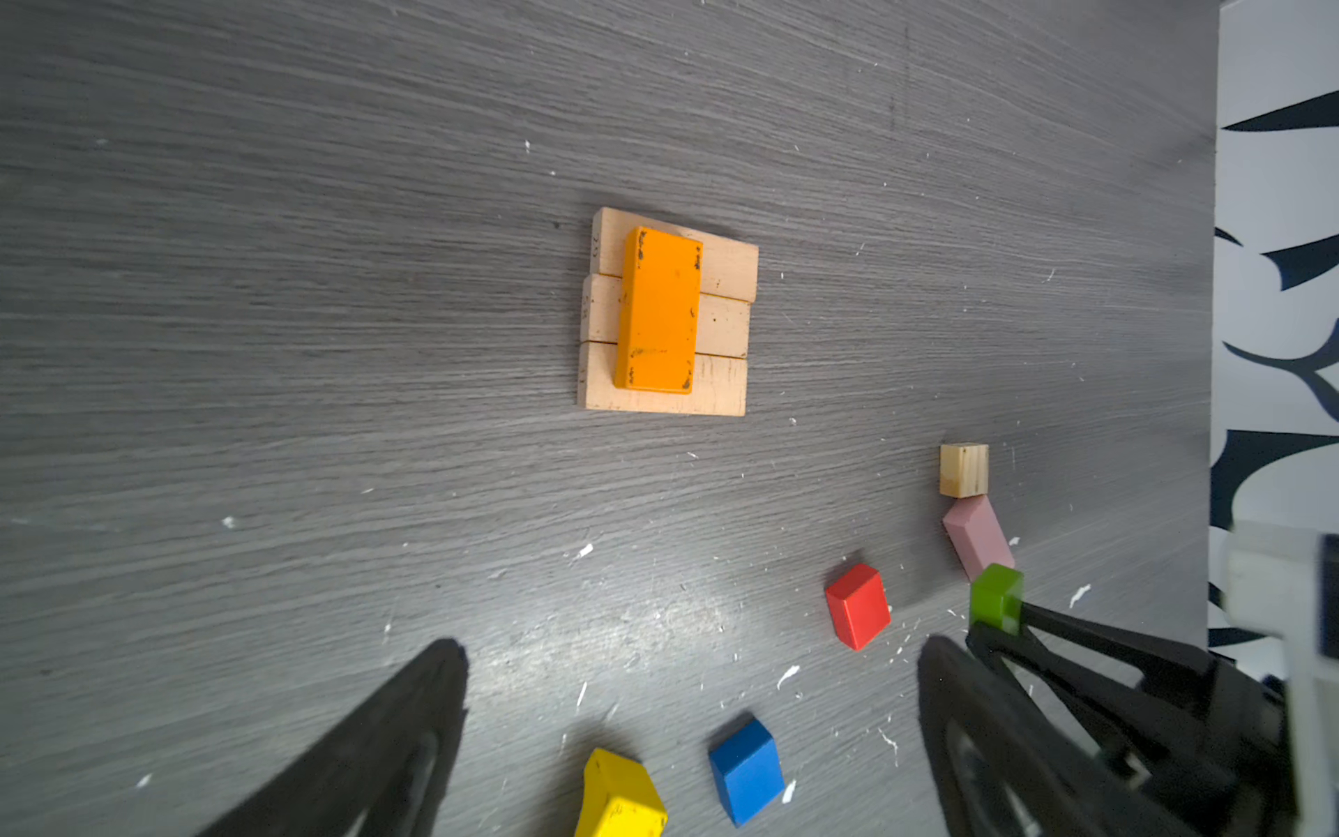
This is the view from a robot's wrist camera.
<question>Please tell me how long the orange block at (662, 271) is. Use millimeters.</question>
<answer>57 mm</answer>
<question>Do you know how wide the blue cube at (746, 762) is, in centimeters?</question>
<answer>3 cm</answer>
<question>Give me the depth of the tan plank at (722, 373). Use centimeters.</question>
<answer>21 cm</answer>
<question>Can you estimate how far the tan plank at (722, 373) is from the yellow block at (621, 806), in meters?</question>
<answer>0.16 m</answer>
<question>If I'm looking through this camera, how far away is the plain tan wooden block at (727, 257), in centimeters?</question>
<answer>21 cm</answer>
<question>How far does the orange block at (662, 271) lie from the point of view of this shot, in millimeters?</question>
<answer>182 mm</answer>
